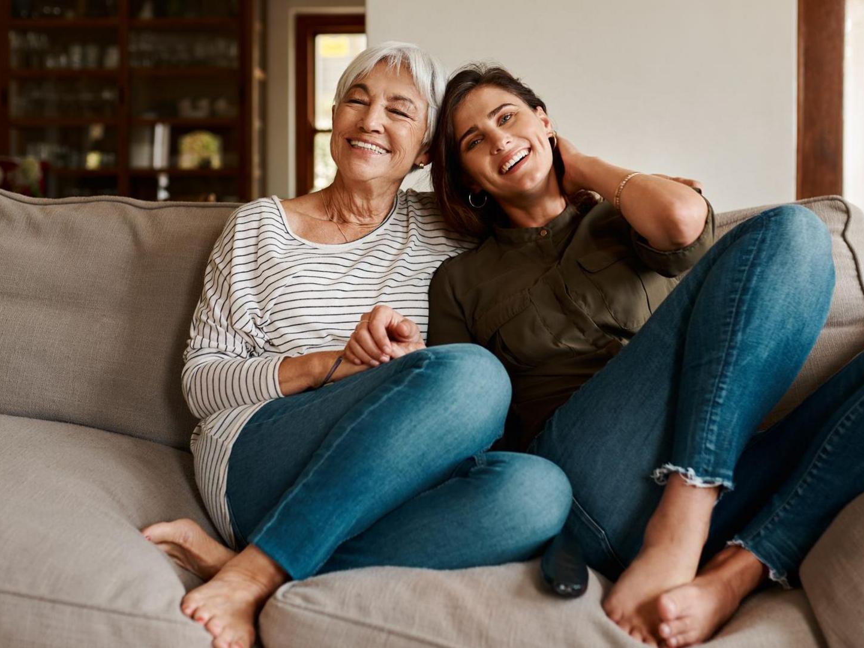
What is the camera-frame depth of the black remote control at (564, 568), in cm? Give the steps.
Opposite edges: (565, 529), (565, 598)
Physical span parallel to the image plane: about 7.9 cm
Span in pixels = 598 - 529 = 69 px
Focal length: about 910 px
Distance = focal length * physical span / span in pixels = 910 * 7.9 / 69 = 104.2 cm
